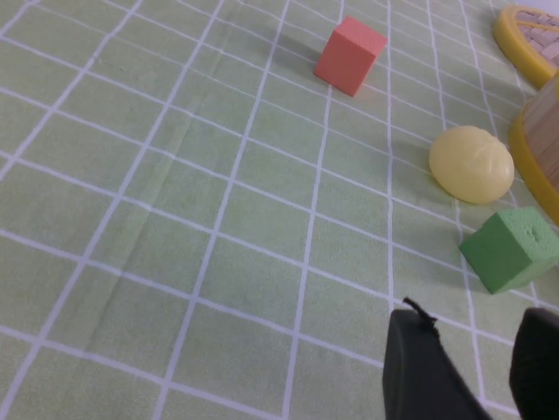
**Question:** gripper aperture needed for the green cube near 512,249?
a) 0.048m
b) 0.091m
**Answer:** a

**Question:** From the camera's point of view, which is nearer: the green cube near 512,249 or the yellow bun near 471,164?
a) the yellow bun
b) the green cube
**Answer:** b

**Question:** Tell me how wide the yellow bun near 471,164 is.
a) 0.055m
b) 0.102m
**Answer:** a

**Question:** Using depth, how far is the green cube near 512,249 from the yellow bun near 471,164?
a) 0.120m
b) 0.068m
**Answer:** b

